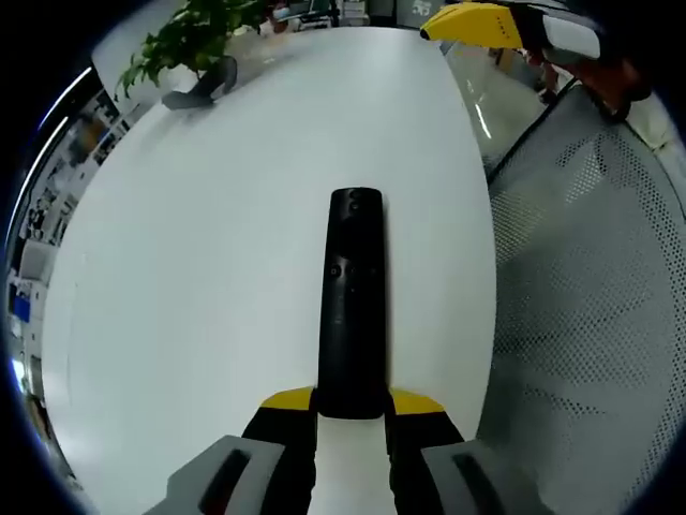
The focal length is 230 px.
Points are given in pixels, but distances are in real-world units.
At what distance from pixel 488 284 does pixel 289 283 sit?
0.14 metres

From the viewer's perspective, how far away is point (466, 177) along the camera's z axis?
17.6cm

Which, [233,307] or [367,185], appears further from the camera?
[367,185]

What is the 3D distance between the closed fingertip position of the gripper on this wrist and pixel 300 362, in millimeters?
31

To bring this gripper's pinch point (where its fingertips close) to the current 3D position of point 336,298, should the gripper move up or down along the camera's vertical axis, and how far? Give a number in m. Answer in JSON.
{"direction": "up", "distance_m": 0.039}

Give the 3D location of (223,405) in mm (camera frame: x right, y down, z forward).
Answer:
(-90, 87, 117)

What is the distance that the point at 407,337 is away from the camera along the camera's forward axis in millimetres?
131

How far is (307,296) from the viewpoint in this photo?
0.14 meters

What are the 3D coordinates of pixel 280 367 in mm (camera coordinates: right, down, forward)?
(-46, 56, 127)

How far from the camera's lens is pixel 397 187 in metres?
0.17

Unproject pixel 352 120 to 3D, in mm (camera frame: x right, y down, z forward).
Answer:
(-4, -174, 209)

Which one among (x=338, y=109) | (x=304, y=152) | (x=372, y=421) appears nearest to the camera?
(x=372, y=421)

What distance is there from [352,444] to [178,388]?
0.14 meters

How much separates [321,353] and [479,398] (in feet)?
0.34

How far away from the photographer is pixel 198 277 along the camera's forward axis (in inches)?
5.91

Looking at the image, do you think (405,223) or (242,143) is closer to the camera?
(405,223)

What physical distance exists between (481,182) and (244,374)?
246mm

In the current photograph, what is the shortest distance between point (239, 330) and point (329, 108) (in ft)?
0.86

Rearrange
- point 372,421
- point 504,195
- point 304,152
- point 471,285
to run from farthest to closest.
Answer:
point 304,152, point 504,195, point 471,285, point 372,421

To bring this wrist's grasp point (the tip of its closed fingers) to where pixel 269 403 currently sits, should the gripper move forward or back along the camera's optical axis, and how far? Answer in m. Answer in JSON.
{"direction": "back", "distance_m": 0.043}

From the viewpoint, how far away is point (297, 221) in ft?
0.53

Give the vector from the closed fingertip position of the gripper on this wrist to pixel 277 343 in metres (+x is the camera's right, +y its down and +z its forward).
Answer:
(-0.047, -0.008, 0.008)

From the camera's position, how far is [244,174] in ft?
0.61

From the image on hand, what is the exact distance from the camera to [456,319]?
13.4 centimetres

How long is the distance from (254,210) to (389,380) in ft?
0.53

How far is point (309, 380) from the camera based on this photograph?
12.4 cm
